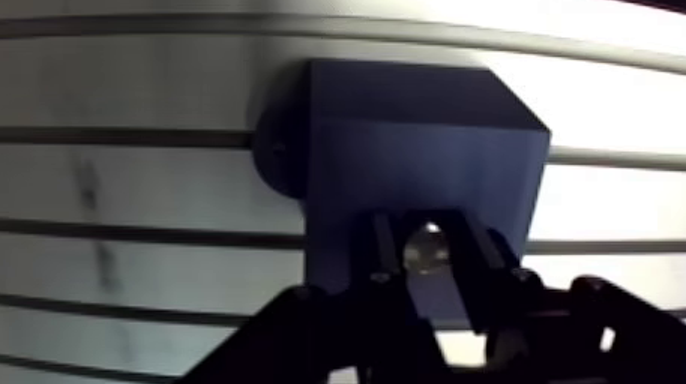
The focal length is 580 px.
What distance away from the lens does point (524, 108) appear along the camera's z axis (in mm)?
188

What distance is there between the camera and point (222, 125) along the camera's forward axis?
23.7cm

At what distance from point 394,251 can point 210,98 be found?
11.7cm

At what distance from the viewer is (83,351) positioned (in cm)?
29.6

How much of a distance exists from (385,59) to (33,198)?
0.578 feet

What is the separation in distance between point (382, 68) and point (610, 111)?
111 mm

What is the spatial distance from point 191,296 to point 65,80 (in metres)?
0.122

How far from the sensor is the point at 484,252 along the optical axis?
15.2 cm

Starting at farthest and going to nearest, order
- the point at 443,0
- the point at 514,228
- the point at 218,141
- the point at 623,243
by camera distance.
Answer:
1. the point at 623,243
2. the point at 218,141
3. the point at 443,0
4. the point at 514,228

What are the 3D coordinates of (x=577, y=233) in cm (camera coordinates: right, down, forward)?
(11.7, 2.1, 27.2)

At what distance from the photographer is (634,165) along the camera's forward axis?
0.259 metres

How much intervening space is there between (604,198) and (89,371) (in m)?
0.301

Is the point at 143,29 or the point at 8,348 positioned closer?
the point at 143,29

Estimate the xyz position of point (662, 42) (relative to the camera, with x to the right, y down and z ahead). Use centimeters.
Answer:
(14.6, -6.7, 22.7)

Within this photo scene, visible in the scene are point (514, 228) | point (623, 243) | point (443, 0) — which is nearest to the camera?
point (514, 228)

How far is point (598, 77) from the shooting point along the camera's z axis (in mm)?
234

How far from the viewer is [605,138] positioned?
24.8 cm

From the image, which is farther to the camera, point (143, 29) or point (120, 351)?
point (120, 351)

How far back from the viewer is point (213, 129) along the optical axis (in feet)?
0.782

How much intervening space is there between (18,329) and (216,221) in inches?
5.82

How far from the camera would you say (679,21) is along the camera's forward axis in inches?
8.73

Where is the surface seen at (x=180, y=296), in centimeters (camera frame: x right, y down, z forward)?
(-8.1, 5.3, 27.9)
